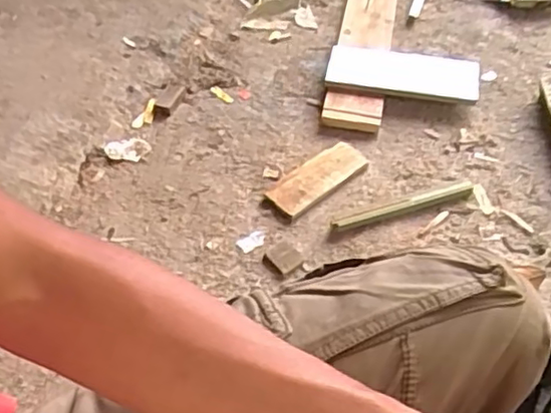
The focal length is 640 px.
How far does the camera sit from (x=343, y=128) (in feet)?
3.510

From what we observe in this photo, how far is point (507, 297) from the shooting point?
0.422 m

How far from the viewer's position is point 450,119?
1.072m

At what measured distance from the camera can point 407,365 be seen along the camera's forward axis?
1.323ft

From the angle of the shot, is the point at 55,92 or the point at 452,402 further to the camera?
the point at 55,92

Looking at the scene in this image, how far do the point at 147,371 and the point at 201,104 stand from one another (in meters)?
0.825

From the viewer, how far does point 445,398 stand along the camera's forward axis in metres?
0.399

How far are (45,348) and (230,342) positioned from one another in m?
0.098

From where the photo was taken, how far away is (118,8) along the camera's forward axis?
1.266 metres

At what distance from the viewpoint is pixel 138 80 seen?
113.5 cm

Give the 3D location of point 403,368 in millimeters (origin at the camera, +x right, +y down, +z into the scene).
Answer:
(83, 105, 403)

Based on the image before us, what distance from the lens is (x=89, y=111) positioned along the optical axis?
3.501ft

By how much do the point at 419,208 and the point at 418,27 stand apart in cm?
48.3

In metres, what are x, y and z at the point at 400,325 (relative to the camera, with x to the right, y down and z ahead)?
(0.082, 0.078, 0.410)

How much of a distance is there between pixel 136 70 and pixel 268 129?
26.8 centimetres

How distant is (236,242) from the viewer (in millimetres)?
927

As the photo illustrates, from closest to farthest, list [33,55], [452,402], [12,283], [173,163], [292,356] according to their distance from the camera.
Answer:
[12,283], [292,356], [452,402], [173,163], [33,55]

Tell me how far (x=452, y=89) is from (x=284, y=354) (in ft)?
2.738

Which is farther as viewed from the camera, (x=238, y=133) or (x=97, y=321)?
(x=238, y=133)

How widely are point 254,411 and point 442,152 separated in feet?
2.537

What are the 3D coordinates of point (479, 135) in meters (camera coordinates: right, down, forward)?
(0.342, -0.118, 1.048)

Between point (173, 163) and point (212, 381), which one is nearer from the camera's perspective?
point (212, 381)

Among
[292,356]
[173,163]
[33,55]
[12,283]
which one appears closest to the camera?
[12,283]
